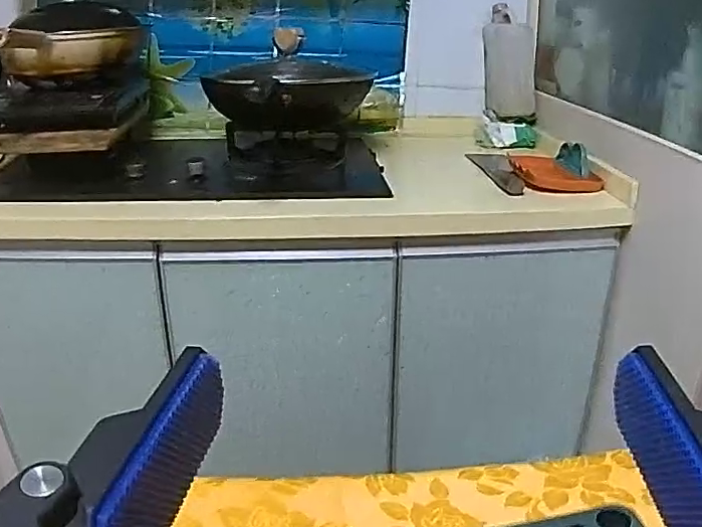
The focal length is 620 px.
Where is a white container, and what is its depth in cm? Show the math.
Location: (506, 41)
Edge pixels: (508, 11), (508, 118)
Apparent size = 118 - 11 = 107 px
True size ~ 25.0 cm
Depth = focal length * true size / apparent size = 620 * 25.0 / 107 = 144.9 cm
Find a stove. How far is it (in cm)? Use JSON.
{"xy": [250, 164], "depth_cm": 109.6}
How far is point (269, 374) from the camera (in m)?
0.96
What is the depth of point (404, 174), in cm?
111.7
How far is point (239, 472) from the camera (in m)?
1.01
